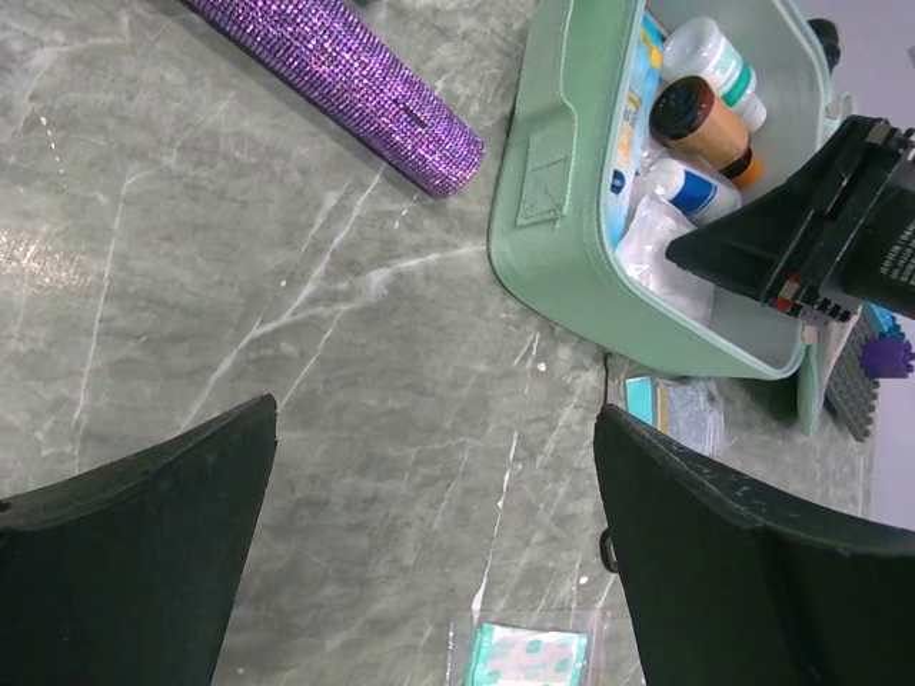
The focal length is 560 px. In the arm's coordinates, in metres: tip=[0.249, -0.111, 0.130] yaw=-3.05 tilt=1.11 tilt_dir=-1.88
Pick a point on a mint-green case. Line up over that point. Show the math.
Mint-green case: pixel (558, 215)
Going straight down, the gripper lands at: (271, 403)
Gap right in the picture ≈ 0.115 m
Gap up in the picture ≈ 0.093 m
Picture right, in the arm's axes = (cos(yaw), sin(yaw)) = (cos(-3.05), sin(-3.05)) = (-0.996, -0.091)
Picture up, in the arm's axes = (-sin(yaw), cos(yaw)) = (0.091, -0.996)
Move = gap right × picture right + gap up × picture up = 0.115 × (-0.996, -0.091) + 0.093 × (0.091, -0.996) = (-0.106, -0.103) m
Target = tip + move = (0.249, -0.111) + (-0.106, -0.103) = (0.143, -0.214) m
Length of the move = √((-0.106)² + (-0.103)²) = 0.148 m
Lined up already (within 0.02 m)? 0.148 ≥ 0.02, so no
